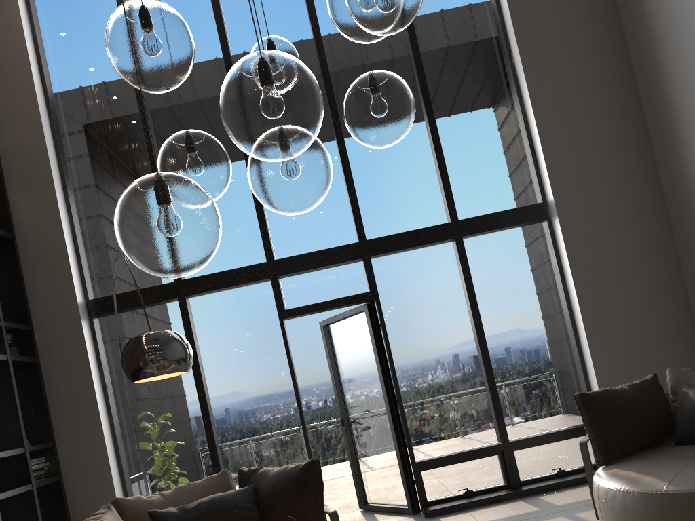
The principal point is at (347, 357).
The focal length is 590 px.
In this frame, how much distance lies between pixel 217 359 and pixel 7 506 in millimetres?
2027

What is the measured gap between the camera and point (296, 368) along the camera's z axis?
22958mm

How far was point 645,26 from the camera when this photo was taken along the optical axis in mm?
4988

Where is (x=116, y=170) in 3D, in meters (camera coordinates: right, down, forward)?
(-2.15, -1.74, 5.53)

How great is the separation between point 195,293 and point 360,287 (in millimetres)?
1505

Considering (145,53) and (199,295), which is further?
(199,295)

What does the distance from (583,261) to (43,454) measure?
4.97 meters

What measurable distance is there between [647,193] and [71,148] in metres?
5.25

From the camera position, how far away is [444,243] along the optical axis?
552 cm

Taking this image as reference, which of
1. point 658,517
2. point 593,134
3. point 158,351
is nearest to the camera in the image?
point 158,351

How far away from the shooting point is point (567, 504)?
15.2 feet

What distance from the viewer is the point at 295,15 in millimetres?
5593

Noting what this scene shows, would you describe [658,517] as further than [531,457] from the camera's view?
No

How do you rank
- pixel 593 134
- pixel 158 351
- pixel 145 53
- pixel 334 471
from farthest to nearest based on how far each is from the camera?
pixel 334 471
pixel 593 134
pixel 158 351
pixel 145 53

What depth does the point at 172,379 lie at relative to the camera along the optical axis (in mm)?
5440

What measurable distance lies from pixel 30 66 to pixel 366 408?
14.2 ft

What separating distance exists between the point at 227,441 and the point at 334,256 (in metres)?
1.96

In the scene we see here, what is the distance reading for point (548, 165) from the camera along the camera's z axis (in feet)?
17.2

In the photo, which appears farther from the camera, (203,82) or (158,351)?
(203,82)

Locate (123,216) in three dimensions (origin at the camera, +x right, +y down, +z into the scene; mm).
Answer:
(-479, -301, 1273)

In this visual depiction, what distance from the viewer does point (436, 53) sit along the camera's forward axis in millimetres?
5573

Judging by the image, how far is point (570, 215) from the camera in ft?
17.2

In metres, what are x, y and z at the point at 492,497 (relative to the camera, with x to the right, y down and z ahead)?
(1.26, 1.22, 5.15)
